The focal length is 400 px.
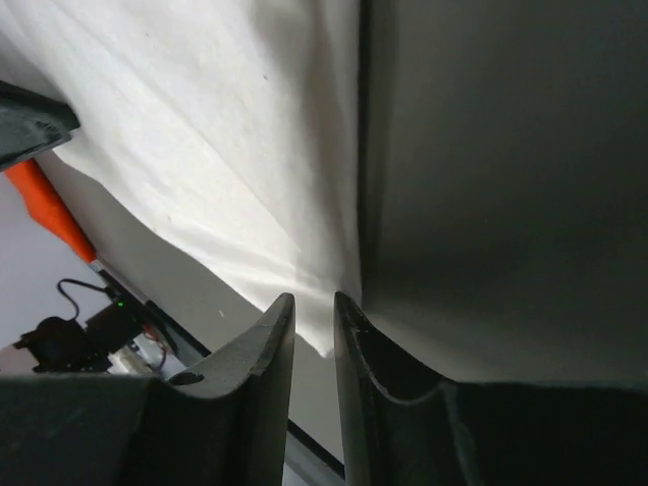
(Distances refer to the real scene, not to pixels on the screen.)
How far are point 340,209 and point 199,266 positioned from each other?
0.176 meters

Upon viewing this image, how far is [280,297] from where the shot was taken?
0.446 ft

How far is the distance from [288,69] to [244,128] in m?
0.034

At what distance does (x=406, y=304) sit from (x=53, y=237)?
84.1cm

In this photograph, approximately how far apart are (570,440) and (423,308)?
0.322ft

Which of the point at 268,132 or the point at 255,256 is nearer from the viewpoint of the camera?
the point at 268,132

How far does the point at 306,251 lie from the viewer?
0.463 ft

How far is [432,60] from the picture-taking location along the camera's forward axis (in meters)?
0.079

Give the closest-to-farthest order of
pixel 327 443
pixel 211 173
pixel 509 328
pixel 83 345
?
pixel 509 328 < pixel 211 173 < pixel 327 443 < pixel 83 345

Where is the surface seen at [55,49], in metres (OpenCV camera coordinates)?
(-0.135, -0.097, 0.200)

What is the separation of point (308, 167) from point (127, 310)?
0.550 m

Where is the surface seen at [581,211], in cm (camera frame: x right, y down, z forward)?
(5.0, -0.6, 7.6)

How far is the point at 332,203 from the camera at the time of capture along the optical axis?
0.118m

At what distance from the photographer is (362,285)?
0.144 metres

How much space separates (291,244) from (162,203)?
97 mm

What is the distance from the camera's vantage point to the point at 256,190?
0.143 m

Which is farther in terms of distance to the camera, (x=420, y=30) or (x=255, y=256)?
(x=255, y=256)

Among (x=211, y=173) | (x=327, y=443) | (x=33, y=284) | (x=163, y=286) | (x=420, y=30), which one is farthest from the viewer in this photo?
(x=33, y=284)

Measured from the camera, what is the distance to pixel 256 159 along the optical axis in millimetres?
131

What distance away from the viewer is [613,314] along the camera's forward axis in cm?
8.4

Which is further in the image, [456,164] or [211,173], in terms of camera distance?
[211,173]

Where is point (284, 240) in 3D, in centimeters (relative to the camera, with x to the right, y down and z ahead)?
(-1.5, -0.1, 14.9)

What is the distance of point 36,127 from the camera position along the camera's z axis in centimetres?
22.3
